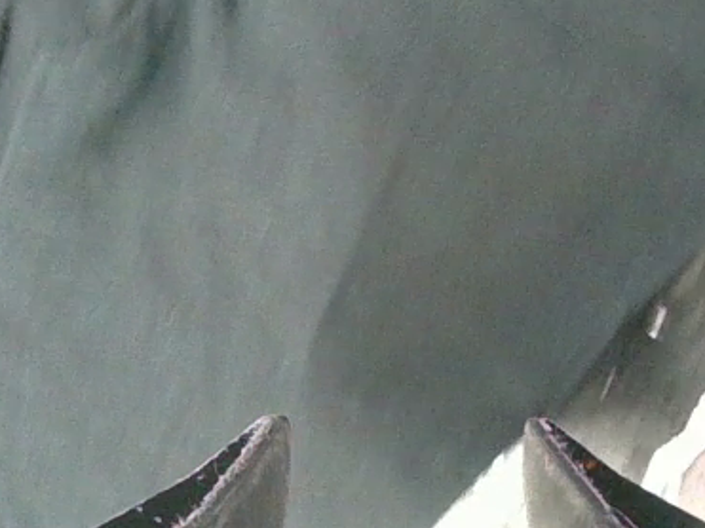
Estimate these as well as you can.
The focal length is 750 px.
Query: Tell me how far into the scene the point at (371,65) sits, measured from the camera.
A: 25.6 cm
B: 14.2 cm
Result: B: 14.2 cm
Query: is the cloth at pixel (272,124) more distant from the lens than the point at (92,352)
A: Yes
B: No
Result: B: No
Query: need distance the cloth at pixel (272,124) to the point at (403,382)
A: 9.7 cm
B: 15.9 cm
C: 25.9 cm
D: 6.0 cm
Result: D: 6.0 cm
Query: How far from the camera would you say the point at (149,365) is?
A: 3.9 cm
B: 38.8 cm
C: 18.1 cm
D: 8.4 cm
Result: C: 18.1 cm
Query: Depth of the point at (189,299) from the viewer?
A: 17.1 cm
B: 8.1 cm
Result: A: 17.1 cm
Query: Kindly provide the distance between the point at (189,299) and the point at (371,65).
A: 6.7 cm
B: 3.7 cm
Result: A: 6.7 cm
